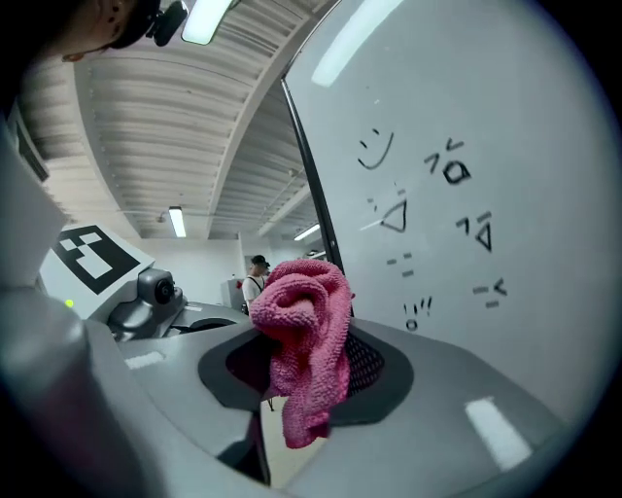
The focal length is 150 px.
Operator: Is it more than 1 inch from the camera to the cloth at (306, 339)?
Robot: Yep.
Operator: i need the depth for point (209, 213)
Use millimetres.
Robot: It's roughly 2402 millimetres from the lens.
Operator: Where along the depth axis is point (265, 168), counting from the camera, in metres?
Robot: Point (265, 168) sits about 1.969 metres away.
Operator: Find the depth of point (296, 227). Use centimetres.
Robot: It's roughly 420.3 centimetres from the lens.
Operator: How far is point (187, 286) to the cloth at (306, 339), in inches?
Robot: About 150.8 inches apart.
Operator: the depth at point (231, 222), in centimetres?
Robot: Approximately 323.3 centimetres.
